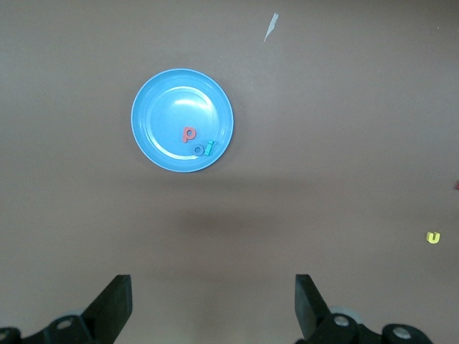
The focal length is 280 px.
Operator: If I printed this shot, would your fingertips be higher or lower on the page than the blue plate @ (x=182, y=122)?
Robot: lower
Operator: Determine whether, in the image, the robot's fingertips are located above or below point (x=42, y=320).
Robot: above
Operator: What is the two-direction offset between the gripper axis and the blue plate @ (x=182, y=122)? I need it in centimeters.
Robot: 8.9 centimeters to the left, 13.3 centimeters up
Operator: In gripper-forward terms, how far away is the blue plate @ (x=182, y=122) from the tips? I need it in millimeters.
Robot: 404 millimeters
